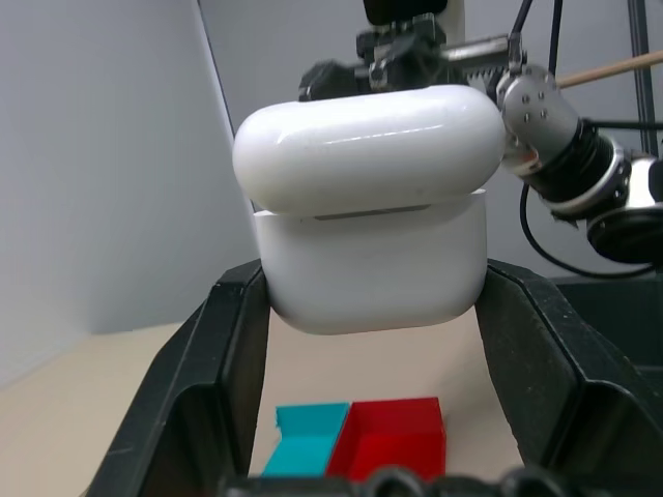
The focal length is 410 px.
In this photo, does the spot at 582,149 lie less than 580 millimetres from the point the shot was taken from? Yes.
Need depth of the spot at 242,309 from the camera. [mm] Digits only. 75
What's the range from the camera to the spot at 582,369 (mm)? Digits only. 58
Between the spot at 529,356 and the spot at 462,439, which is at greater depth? spot at 462,439
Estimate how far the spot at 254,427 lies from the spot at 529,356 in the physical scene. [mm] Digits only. 51
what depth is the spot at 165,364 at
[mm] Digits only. 62
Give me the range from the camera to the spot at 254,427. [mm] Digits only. 76
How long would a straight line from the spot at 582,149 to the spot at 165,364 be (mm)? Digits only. 312
